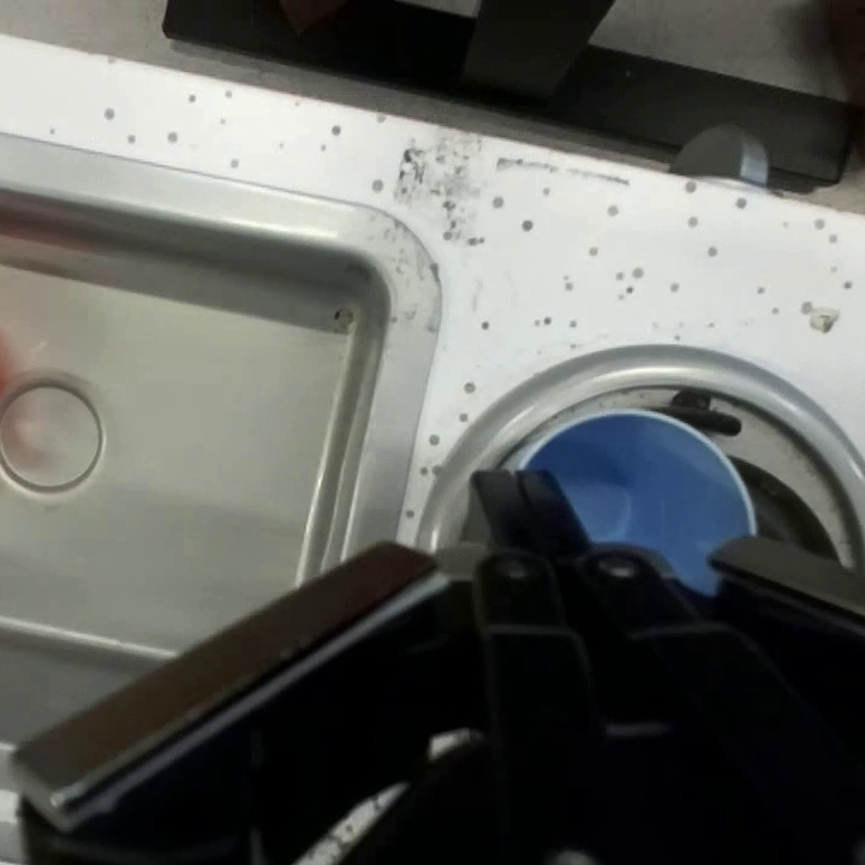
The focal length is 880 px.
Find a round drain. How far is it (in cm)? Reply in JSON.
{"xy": [47, 430], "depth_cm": 32.8}
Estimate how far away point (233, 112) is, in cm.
25.0
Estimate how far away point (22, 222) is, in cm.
31.2
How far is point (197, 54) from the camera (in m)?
0.818
